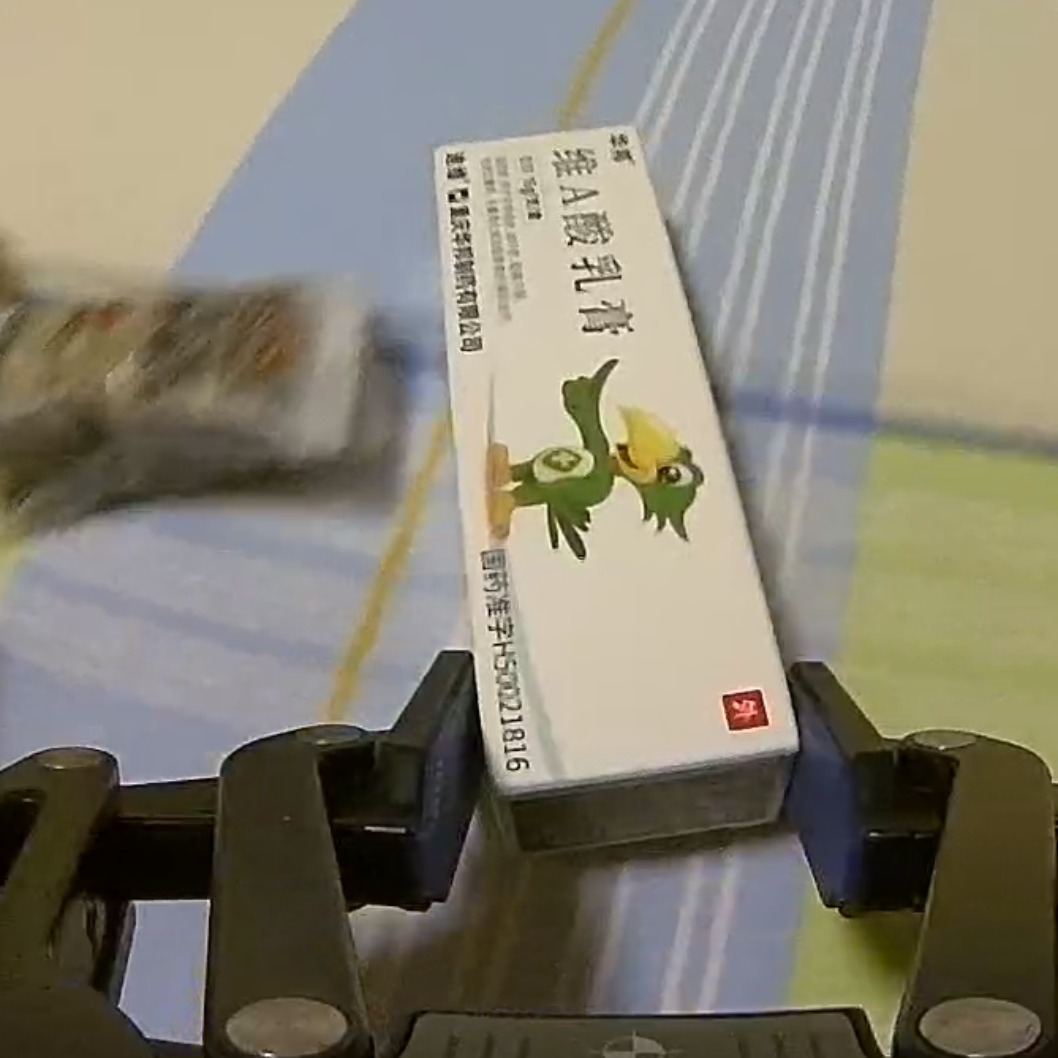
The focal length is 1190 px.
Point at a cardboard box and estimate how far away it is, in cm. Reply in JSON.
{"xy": [630, 668], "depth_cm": 13.4}
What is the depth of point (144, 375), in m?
0.194
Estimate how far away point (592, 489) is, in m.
0.149
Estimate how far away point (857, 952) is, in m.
0.151
